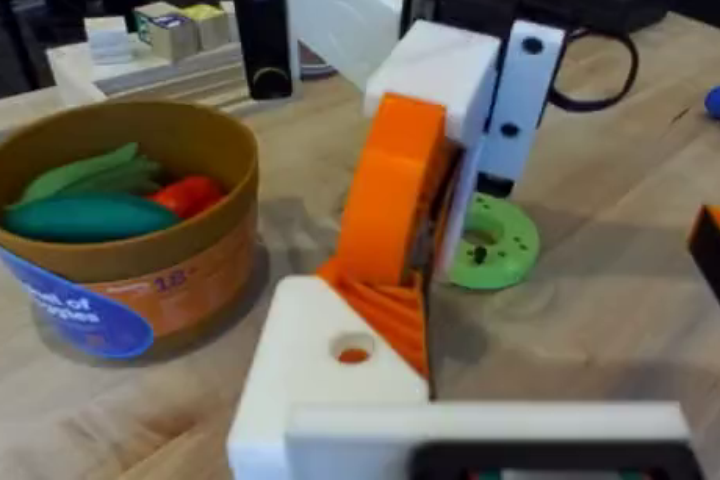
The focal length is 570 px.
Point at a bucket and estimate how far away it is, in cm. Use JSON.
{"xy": [132, 294], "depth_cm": 27.7}
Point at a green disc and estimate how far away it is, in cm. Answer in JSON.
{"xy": [500, 243], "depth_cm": 40.3}
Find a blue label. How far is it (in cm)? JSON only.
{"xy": [100, 325], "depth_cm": 28.8}
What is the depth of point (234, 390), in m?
0.31
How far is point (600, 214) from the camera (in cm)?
47.4
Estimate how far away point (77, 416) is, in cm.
29.2
